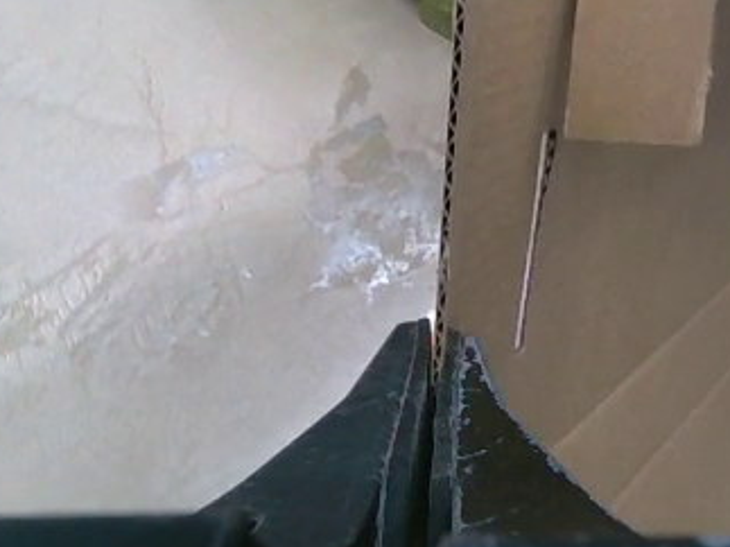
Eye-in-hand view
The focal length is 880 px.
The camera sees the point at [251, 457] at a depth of 34.9cm.
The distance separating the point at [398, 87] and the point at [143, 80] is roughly 11.8cm.
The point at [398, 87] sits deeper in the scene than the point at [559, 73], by 27.1cm.
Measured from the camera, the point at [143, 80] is 41.4cm away.
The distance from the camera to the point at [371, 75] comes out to 42.9cm.
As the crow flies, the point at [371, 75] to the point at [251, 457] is 18.9cm.
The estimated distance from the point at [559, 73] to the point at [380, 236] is 23.9cm.
